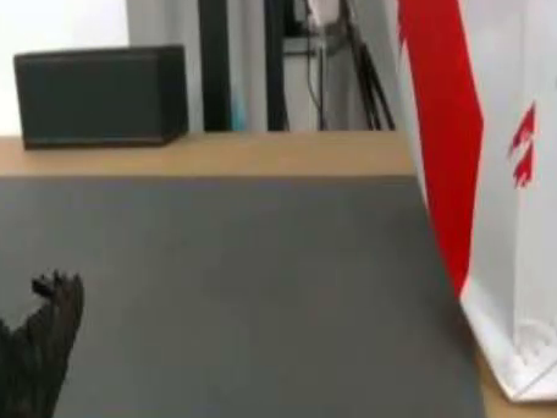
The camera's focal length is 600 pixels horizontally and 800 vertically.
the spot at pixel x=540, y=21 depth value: 8.4 in
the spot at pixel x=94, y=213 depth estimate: 20.0 in
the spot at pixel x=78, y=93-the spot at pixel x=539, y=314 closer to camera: The spot at pixel x=539, y=314
